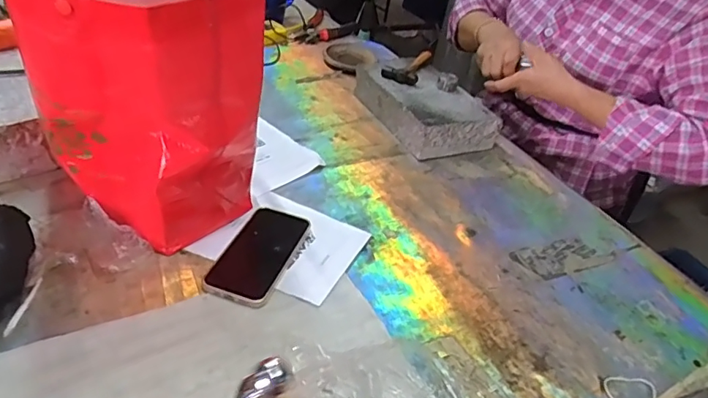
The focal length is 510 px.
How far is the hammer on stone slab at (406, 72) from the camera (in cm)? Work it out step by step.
Opposite edges: (382, 76), (432, 55)
True size across the view: about 10.2 cm
Size in pixels = sqrt((432 - 382)^2 + (76 - 55)^2) = 54 px
Depth = focal length * true size / size in pixels = 510 * 10.2 / 54 = 96.3 cm
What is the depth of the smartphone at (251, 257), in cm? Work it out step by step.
Opposite edges: (283, 212), (228, 299)
True size across the view: about 12.0 cm
Size in pixels = sqrt((283 - 228)^2 + (299 - 212)^2) = 103 px
Depth = focal length * true size / size in pixels = 510 * 12.0 / 103 = 59.4 cm
